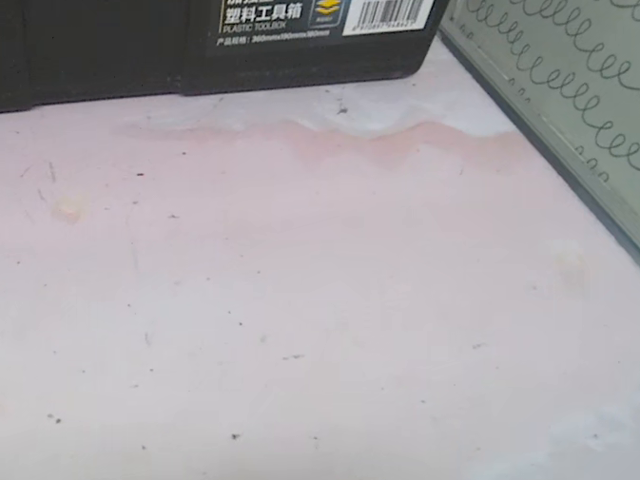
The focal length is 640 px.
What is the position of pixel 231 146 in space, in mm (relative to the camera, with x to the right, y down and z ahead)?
(-41, -39, 291)

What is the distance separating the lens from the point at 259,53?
0.301 meters

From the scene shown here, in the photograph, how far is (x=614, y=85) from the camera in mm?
405

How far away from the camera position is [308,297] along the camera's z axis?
0.242 meters

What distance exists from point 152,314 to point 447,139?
17.5 centimetres

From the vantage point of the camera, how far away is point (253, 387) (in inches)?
8.24

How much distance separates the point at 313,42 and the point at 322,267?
11.1cm

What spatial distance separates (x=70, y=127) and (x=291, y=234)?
0.111 metres

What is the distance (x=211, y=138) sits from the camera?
0.292m

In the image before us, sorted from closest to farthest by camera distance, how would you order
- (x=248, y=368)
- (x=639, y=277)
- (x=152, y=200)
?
(x=248, y=368) → (x=152, y=200) → (x=639, y=277)

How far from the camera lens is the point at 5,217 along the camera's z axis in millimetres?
230

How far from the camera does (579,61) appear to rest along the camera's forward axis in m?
0.424

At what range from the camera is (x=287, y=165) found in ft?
0.956

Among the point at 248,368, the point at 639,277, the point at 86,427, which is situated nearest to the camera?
the point at 86,427

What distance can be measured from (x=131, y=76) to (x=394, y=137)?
126 mm

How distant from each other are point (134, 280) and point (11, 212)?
59mm

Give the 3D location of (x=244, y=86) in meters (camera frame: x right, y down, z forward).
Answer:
(-0.038, -0.070, 0.314)

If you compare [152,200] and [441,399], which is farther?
[152,200]

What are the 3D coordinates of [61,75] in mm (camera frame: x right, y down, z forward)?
(-114, -69, 267)

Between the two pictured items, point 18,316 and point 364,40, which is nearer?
point 18,316

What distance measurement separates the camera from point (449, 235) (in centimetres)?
28.4

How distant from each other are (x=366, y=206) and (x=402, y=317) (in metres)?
0.055

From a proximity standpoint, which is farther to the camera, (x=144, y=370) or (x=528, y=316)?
(x=528, y=316)
